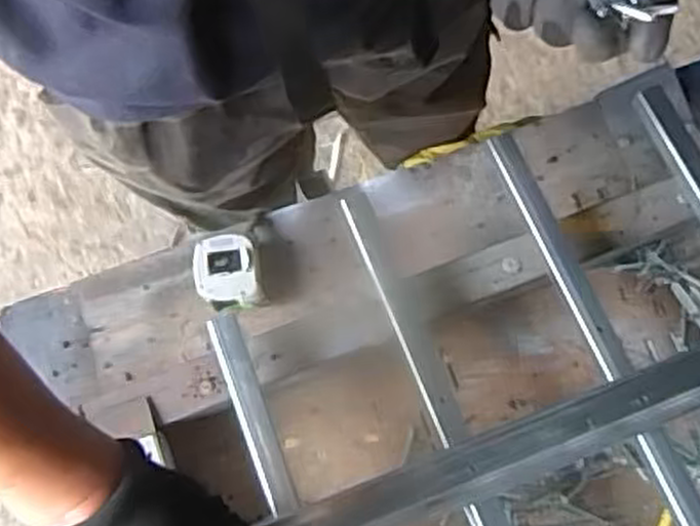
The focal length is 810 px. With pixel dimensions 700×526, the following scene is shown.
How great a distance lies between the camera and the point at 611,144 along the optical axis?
0.732 meters

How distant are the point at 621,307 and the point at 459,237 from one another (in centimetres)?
14.6

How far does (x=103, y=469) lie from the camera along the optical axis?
431 millimetres

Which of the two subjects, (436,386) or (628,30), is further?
(436,386)

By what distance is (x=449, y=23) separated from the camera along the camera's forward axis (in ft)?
2.306

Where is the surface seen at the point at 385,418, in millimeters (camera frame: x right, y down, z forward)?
(29, 126, 662)

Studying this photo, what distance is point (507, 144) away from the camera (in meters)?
0.649

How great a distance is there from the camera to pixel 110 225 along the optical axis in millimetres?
1445

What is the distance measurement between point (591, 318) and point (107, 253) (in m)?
1.036

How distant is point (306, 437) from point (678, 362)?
28.6cm

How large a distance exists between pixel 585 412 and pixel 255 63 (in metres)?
0.332

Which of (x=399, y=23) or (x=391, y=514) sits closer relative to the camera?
(x=391, y=514)

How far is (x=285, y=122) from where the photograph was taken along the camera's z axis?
70.9 cm

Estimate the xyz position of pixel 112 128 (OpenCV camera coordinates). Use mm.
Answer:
(-179, -101, 609)

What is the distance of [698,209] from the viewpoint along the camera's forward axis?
63.9 cm

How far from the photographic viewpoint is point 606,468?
643 millimetres

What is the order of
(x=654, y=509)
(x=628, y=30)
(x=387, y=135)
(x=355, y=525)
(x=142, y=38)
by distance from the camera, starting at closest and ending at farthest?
(x=628, y=30), (x=142, y=38), (x=355, y=525), (x=654, y=509), (x=387, y=135)

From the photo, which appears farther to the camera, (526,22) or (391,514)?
(391,514)

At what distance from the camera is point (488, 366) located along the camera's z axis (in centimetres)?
67.5

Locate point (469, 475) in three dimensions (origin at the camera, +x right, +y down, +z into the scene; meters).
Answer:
(0.081, 0.144, 0.555)

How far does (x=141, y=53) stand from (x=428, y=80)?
15.09 inches

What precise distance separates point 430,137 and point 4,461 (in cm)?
75.3

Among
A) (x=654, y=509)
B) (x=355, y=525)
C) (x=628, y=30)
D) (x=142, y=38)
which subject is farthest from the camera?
(x=654, y=509)
